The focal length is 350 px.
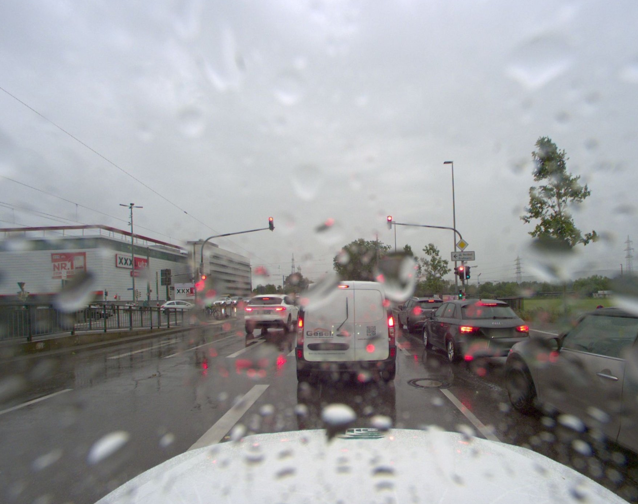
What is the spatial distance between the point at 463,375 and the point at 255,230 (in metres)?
18.9

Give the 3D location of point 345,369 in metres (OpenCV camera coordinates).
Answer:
(0.46, 1.89, 5.55)

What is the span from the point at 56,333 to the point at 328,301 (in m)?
9.10

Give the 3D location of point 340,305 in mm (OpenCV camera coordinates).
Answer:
(381, 894, 5833)

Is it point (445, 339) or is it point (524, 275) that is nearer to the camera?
point (445, 339)

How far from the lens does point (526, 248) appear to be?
20835mm

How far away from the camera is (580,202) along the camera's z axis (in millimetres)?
15314

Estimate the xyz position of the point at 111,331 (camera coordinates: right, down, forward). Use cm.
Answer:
(-748, 293, 1341)

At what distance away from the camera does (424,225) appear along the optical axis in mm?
23174

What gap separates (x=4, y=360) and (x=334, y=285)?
322 inches

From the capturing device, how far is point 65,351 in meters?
10.1

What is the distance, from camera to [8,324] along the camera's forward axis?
9368 mm

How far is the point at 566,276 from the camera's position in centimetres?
1539

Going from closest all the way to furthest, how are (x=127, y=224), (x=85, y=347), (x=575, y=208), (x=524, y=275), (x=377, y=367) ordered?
(x=377, y=367), (x=85, y=347), (x=575, y=208), (x=524, y=275), (x=127, y=224)

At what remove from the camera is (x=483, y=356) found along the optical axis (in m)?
6.74

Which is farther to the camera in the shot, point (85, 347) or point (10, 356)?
point (85, 347)

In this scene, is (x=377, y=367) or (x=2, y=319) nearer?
(x=377, y=367)

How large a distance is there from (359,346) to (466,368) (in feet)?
9.15

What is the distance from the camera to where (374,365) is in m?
5.66

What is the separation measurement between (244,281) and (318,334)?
30.8 feet

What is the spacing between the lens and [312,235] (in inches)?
236

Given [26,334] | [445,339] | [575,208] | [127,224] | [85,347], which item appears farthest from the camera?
[127,224]

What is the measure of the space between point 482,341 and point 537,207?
1249cm
